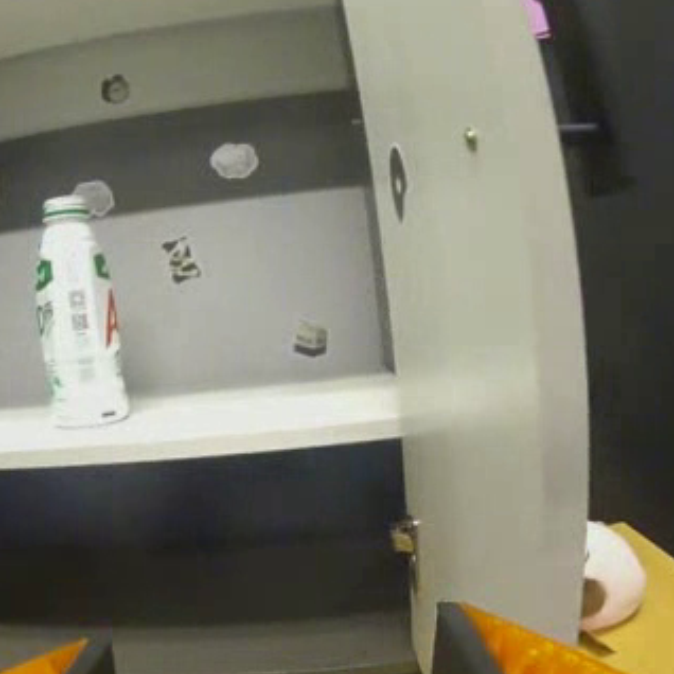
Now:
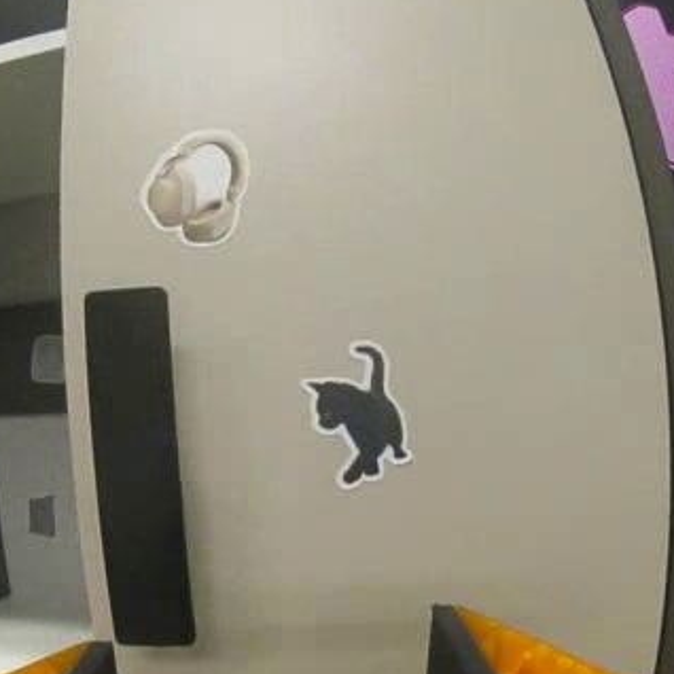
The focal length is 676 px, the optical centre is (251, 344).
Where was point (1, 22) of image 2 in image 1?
out of view
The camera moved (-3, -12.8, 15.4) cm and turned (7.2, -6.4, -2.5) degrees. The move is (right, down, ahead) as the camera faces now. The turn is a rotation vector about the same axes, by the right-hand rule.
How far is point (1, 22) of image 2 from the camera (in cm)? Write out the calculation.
In image 1: out of view, so can't triangulate
Depth by eye ≈ 54.5 cm
